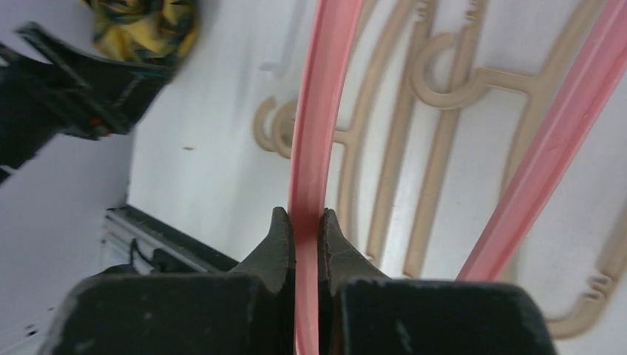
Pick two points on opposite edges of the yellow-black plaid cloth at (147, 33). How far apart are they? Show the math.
Actual span ≈ 18.2 cm
Endpoints: (94, 33), (197, 33)
Span in pixels = 197 - 94 = 103 px
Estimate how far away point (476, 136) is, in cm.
31.6
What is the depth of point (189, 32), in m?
0.527
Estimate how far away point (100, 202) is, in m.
0.714
